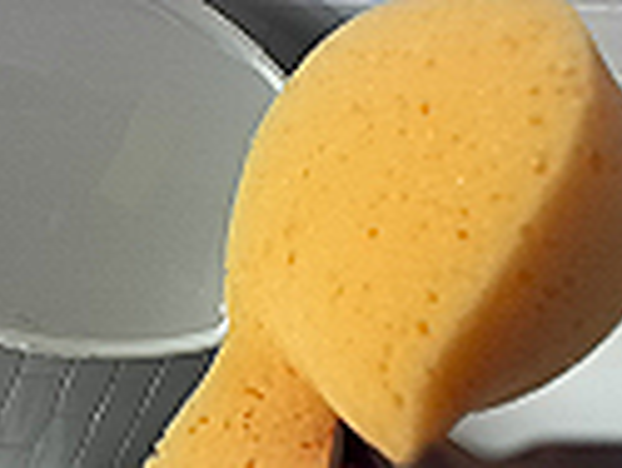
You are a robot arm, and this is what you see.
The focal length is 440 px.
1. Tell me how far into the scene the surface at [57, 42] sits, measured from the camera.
About 15.8in.
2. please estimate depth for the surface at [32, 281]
About 16.5in.
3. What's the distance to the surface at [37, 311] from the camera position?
About 16.5in.
